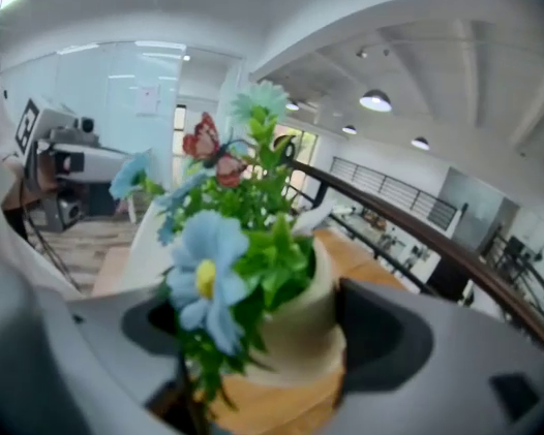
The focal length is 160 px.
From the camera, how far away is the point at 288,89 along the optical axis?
4.76 m

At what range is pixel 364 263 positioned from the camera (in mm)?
612

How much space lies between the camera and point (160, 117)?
1.78 m

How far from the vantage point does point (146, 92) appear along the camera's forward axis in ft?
4.89

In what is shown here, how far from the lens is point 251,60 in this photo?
5.987ft

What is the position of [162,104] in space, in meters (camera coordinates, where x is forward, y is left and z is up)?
(1.698, 1.656, 1.681)

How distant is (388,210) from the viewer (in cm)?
65.1

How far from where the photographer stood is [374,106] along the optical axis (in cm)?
199.9

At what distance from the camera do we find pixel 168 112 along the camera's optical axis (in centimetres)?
178.9

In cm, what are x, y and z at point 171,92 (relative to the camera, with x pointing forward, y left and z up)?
(165.1, 152.0, 185.8)

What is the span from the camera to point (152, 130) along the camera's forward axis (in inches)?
72.08

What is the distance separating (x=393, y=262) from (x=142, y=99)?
336.4 cm

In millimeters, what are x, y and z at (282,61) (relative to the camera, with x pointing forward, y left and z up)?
(1416, -152, 1960)
